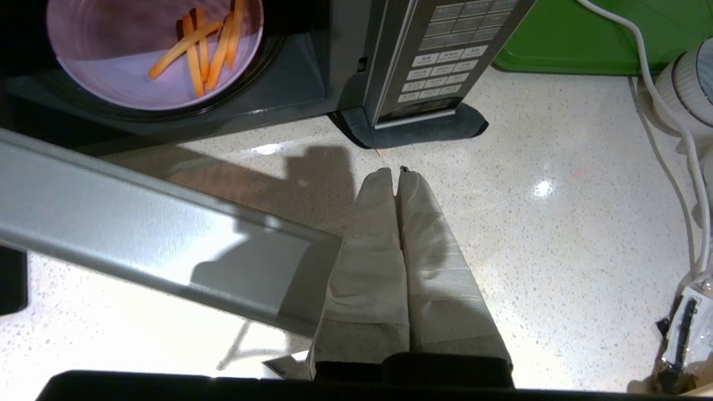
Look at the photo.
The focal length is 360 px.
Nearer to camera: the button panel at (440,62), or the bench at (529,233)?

I'd say the button panel.

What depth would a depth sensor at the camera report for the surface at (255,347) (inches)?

The camera is 14.4 in from the surface at (255,347).

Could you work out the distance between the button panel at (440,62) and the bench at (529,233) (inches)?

I get 9.4 in.

